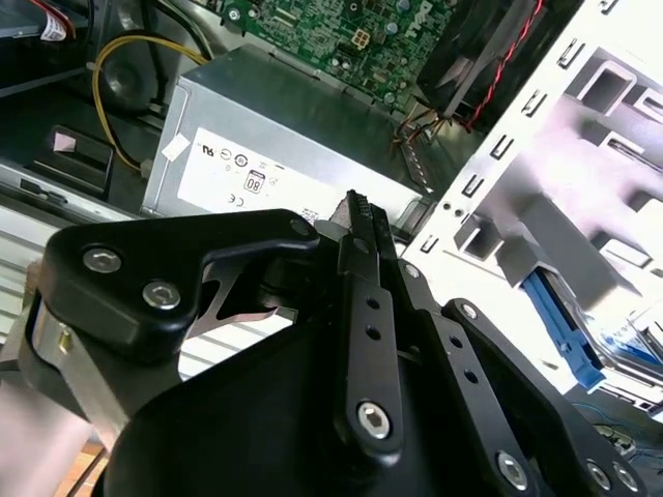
Question: Tell me if the spot at pixel (324, 293) is nearer to the camera than 20 cm.
A: No B: Yes
Answer: B

Question: Which of the spot at pixel (141, 65) and the spot at pixel (89, 166) is at the front, depth-wise?
A: the spot at pixel (141, 65) B: the spot at pixel (89, 166)
Answer: B

Question: Which one is less deep in the scene, the spot at pixel (243, 103) or the spot at pixel (172, 402)?
A: the spot at pixel (172, 402) B: the spot at pixel (243, 103)
Answer: A

Question: What is the distance between the camera and the spot at pixel (285, 432)?
A: 6.4 cm B: 13.3 cm
Answer: A

